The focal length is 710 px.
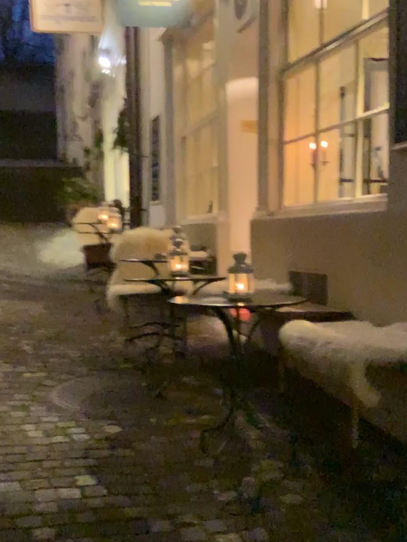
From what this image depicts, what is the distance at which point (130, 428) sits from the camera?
11.8ft

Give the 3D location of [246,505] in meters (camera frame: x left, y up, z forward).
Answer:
(-0.17, -0.93, 2.78)

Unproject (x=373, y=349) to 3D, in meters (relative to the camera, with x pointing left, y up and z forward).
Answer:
(-0.71, -0.33, 2.99)

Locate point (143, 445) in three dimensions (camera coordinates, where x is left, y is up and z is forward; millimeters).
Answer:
(287, -844, 3373)

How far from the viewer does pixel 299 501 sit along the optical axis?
2794 millimetres

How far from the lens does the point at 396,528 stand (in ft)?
8.41

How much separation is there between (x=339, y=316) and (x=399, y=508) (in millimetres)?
1435

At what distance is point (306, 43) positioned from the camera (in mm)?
4785

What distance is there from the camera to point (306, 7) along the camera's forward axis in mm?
4771

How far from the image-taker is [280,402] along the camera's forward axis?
3912mm

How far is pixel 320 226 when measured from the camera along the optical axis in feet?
13.8

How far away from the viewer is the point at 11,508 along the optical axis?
8.61 ft

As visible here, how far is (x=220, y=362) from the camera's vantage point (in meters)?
4.74
